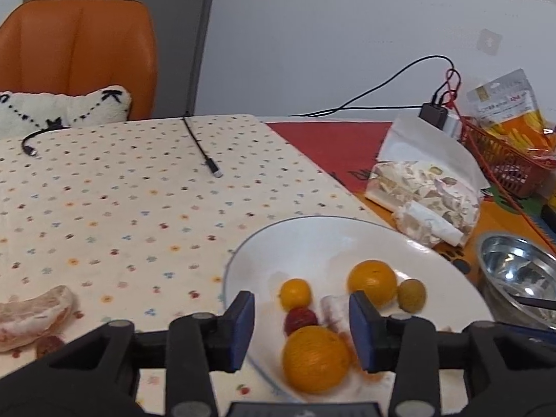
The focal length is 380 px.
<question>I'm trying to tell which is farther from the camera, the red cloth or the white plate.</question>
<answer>My answer is the red cloth.</answer>
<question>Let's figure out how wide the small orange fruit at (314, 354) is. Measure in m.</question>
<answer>About 0.039 metres.</answer>
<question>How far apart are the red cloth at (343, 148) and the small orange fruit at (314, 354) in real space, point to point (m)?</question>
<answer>That's roughly 0.446 metres.</answer>
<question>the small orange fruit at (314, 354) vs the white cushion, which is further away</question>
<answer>The more distant is the white cushion.</answer>
